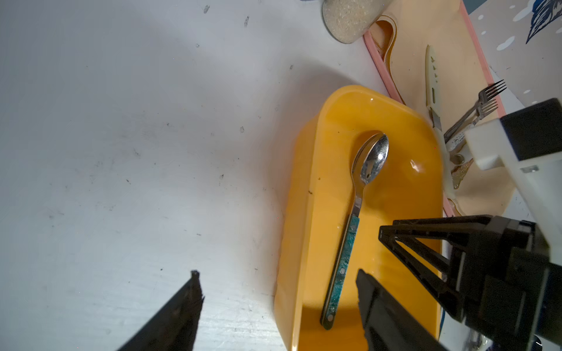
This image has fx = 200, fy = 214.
Question: Under 10 centimetres from my fingertips to the spoon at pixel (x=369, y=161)? Write 1 for yes and 0 for no.
Answer: 0

